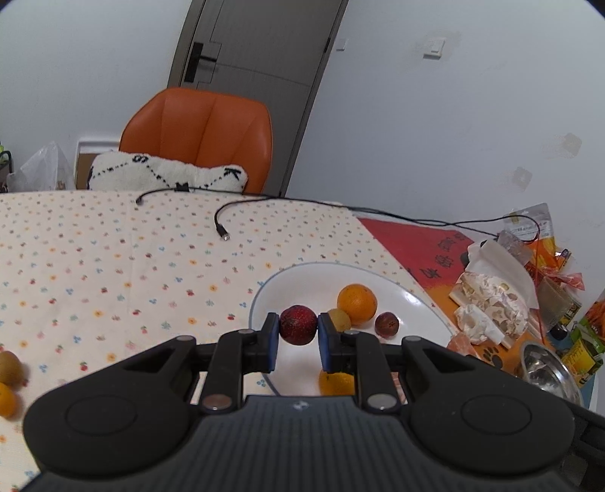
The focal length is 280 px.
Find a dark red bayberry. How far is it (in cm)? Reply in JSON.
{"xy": [298, 325], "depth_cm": 14.6}
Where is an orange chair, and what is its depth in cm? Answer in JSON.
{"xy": [204, 132], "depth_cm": 77.5}
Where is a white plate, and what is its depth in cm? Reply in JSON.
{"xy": [413, 301], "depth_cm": 29.4}
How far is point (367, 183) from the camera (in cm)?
121.0
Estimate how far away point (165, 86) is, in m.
1.202
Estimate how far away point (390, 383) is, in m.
0.068
